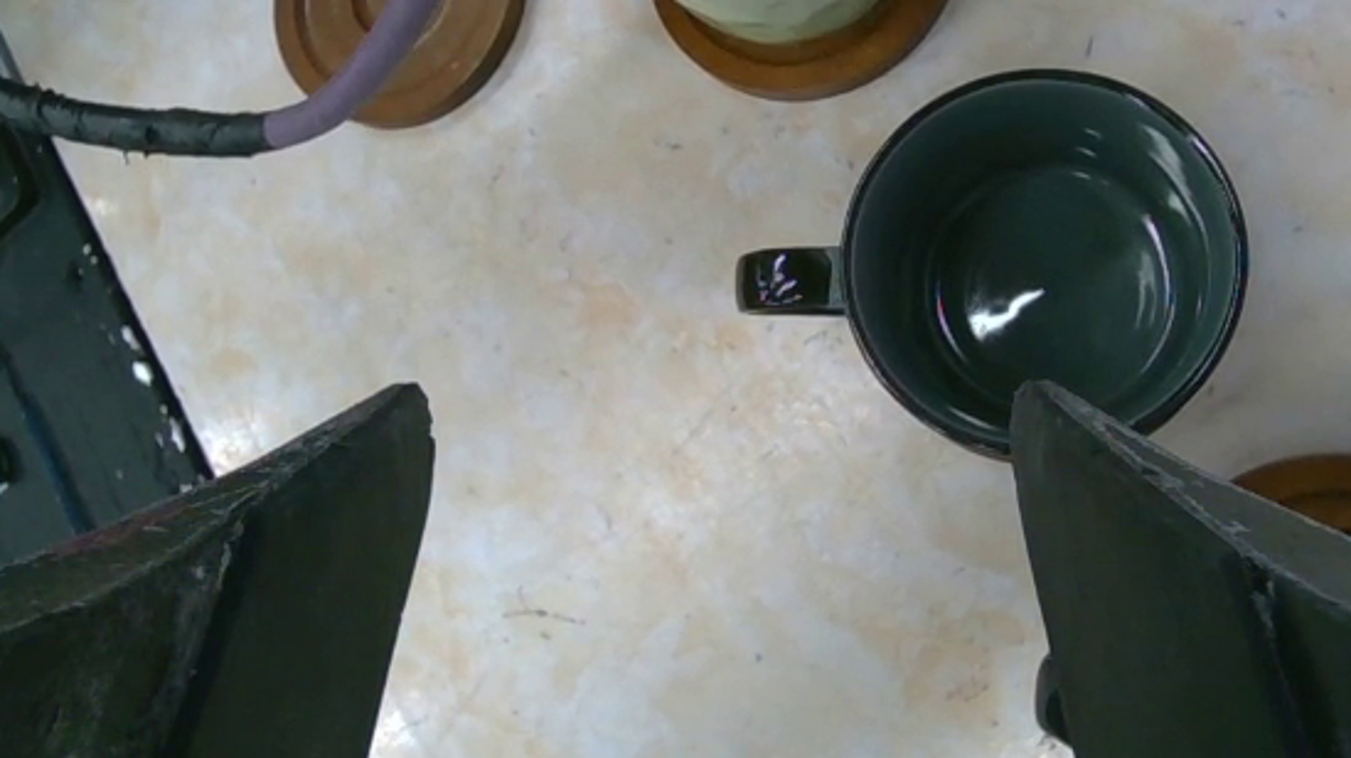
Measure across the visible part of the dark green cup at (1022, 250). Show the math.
True size ≈ 8.9 cm
Opposite edges: (875, 159), (1212, 367)
Apparent size = √((1212 - 875)² + (367 - 159)²) = 396 px
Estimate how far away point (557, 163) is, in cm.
39.2
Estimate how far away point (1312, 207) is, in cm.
31.4
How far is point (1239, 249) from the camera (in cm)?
22.9
